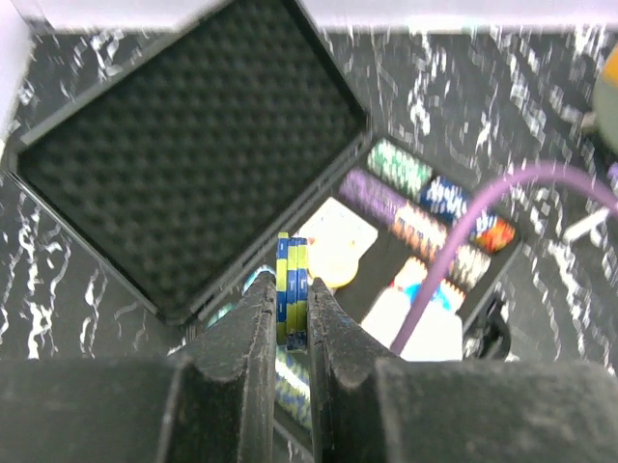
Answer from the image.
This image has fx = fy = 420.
### What's the z-distance of the surface at 383,168 from the camera? (Unit: cm) Use a full sentence.
The range from the camera to the surface at 383,168 is 47.4 centimeters.

### How far is the surface at 190,68 from where the picture was taken? (Unit: cm) Use a full sentence.
From the viewpoint of this photo, the surface at 190,68 is 40.9 centimeters away.

### Which is the closer of the two, the surface at 576,31 or the surface at 612,73? Use a full sentence.
Measured from the camera, the closer of the surface at 576,31 and the surface at 612,73 is the surface at 612,73.

### How far does the surface at 141,151 lie from the point of view of this shot? (Unit: cm) Use a full sentence.
From the lens, the surface at 141,151 is about 38.8 centimeters away.

### The surface at 141,151 from the surface at 513,249, distance? (Unit: cm) Use a full sentence.
In the real scene, the surface at 141,151 and the surface at 513,249 are separated by 39.2 centimeters, point to point.

